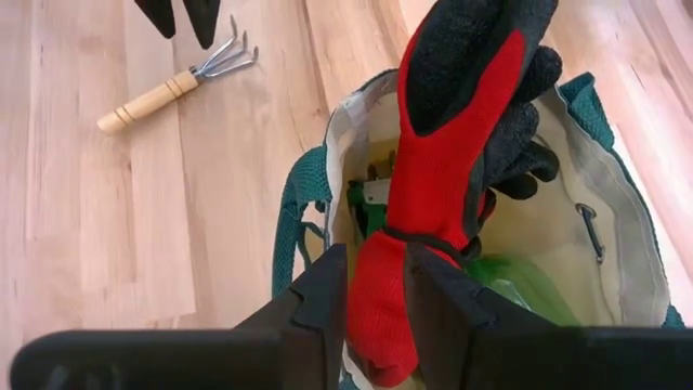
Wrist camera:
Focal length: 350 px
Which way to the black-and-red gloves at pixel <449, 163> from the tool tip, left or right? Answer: right
